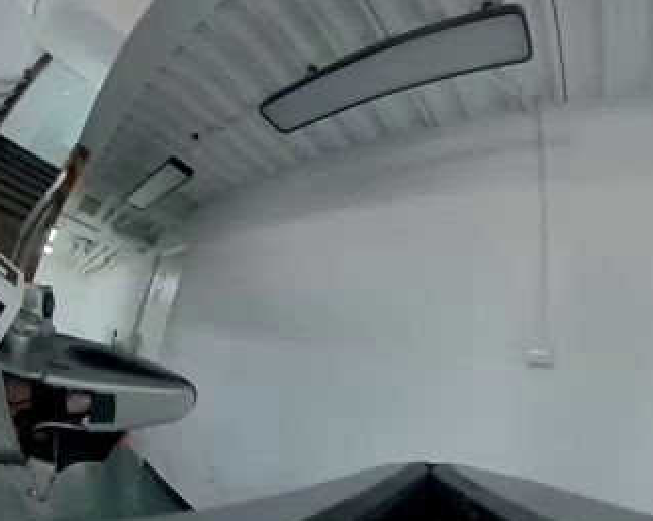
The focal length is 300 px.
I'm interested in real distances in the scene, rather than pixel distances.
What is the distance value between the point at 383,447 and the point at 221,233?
225.9 cm

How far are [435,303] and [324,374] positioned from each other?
24.53 inches

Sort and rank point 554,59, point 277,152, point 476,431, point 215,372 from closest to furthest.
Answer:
1. point 476,431
2. point 554,59
3. point 215,372
4. point 277,152

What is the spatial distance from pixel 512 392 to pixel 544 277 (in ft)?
1.434

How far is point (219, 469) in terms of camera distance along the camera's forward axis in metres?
1.675

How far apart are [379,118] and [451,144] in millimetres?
500

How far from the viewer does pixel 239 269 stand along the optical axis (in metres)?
2.291

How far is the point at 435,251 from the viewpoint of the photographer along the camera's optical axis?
1.259m

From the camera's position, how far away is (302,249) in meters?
1.887

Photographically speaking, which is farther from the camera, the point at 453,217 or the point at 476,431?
the point at 453,217

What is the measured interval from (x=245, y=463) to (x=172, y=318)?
1.711 metres

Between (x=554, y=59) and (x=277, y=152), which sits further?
(x=277, y=152)

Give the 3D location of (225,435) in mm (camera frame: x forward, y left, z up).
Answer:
(1735, 670, -1011)

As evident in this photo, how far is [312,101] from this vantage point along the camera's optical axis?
4.433 ft

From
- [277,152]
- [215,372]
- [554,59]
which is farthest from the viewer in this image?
[277,152]

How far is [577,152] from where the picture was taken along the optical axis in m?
0.997

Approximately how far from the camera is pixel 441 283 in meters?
1.172

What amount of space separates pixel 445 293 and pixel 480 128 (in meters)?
0.916

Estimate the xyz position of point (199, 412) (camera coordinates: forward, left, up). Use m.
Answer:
(2.014, 0.933, -0.994)

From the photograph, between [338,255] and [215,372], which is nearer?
[338,255]

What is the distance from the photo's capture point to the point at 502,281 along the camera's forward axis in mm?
1000

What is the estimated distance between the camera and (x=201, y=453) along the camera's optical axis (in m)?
1.859

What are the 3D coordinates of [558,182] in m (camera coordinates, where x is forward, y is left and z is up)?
(1.002, -0.902, 0.362)
